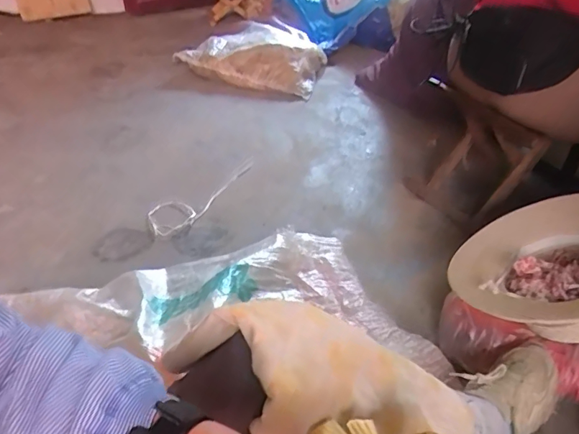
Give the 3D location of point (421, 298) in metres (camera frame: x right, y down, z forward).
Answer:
(0.257, 0.159, 0.922)

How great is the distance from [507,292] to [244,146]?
2.879ft

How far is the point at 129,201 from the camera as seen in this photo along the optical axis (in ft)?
3.636

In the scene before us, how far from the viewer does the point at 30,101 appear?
154.5 centimetres

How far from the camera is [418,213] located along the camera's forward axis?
1.152m

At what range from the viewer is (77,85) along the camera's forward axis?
165.6cm

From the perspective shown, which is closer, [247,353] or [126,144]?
[247,353]

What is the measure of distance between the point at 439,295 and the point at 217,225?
48.6cm

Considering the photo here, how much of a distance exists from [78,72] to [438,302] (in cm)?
155.9

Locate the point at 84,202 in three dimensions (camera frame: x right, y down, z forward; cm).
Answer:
(-48.4, -3.3, 111.5)

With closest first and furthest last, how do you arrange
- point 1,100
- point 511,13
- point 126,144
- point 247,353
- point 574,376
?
point 247,353 → point 574,376 → point 511,13 → point 126,144 → point 1,100

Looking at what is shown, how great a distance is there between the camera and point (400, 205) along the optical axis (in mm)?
1166

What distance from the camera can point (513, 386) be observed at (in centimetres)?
62.8

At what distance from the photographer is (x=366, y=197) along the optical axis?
1.186 metres

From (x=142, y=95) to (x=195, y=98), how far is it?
181 millimetres

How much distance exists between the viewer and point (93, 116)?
4.869ft

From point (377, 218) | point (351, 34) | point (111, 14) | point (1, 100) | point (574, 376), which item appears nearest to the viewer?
point (574, 376)

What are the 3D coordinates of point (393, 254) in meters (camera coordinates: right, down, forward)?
(0.228, 0.083, 1.041)

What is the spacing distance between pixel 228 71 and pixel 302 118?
353mm

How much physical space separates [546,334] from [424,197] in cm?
51.8

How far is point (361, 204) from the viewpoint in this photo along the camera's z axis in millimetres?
1184

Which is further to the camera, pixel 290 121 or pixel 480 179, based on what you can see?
pixel 290 121

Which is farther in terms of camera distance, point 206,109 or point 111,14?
point 111,14
